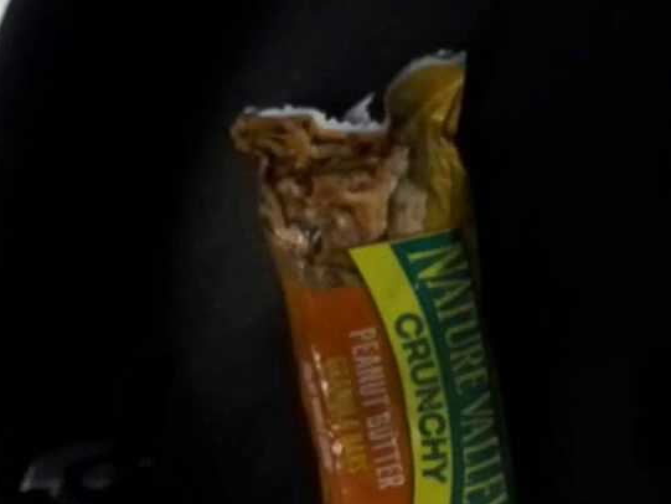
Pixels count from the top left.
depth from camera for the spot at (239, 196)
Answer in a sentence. The spot at (239, 196) sits about 197 mm away.
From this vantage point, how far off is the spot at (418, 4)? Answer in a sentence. It's roughly 195 mm from the lens.
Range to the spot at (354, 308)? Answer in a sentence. I'd say 178 mm.
